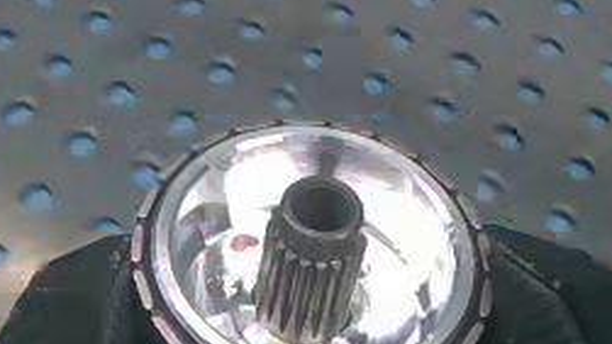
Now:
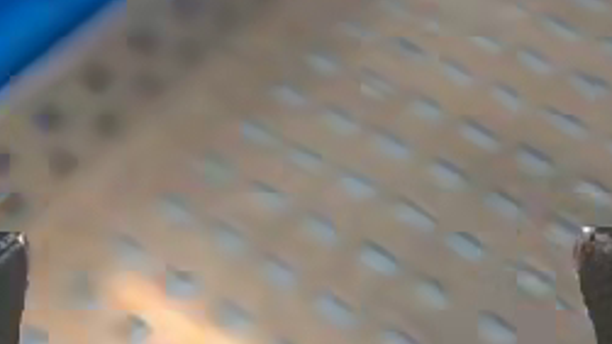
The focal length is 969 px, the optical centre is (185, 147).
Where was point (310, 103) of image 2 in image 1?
out of view
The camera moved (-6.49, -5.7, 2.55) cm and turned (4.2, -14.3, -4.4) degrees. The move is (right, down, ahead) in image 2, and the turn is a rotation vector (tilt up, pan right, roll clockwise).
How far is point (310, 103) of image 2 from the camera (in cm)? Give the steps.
Match in image 1: out of view, so can't triangulate
Estimated depth ≈ 26.1 cm
